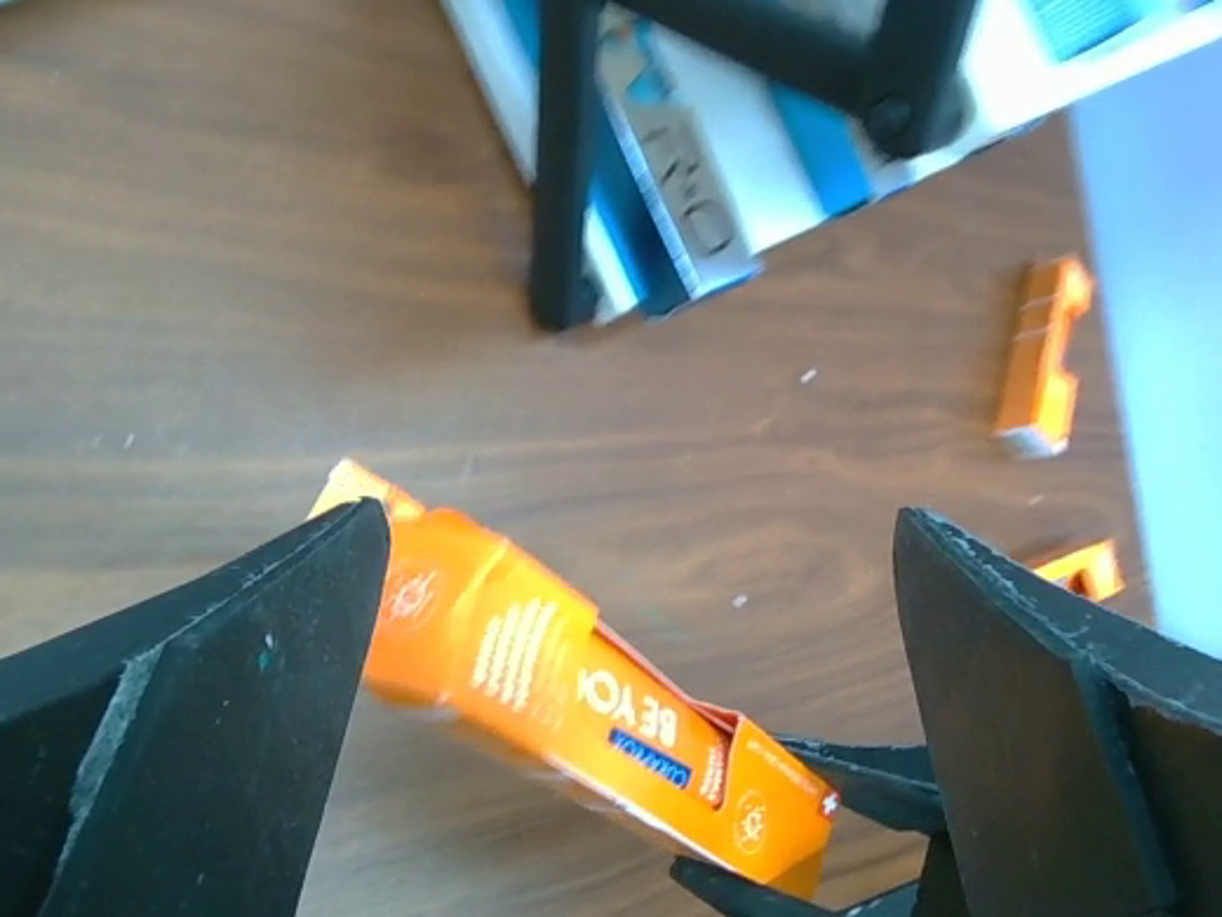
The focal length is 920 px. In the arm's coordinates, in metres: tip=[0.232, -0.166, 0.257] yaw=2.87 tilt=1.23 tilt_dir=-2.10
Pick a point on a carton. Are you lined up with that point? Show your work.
Carton: pixel (558, 680)
Spot straight below the gripper: (455, 566)
Error right in the image ~ 0.030 m
Error up in the image ~ -0.024 m
Image right, in the arm's axes = (cos(yaw), sin(yaw)) = (cos(2.87), sin(2.87)) = (-0.963, 0.268)
Image up, in the arm's axes = (-sin(yaw), cos(yaw)) = (-0.268, -0.963)
Move = error right * image right + error up * image up = 0.030 * (-0.963, 0.268) + (-0.024) * (-0.268, -0.963) = (-0.022, 0.031) m
New position = tip + move = (0.232, -0.166) + (-0.022, 0.031) = (0.210, -0.135) m
Distance to move = sqrt((-0.022)**2 + 0.031**2) = 0.038 m
Lined up (within 0.02 m)? 0.038 >= 0.02, so no
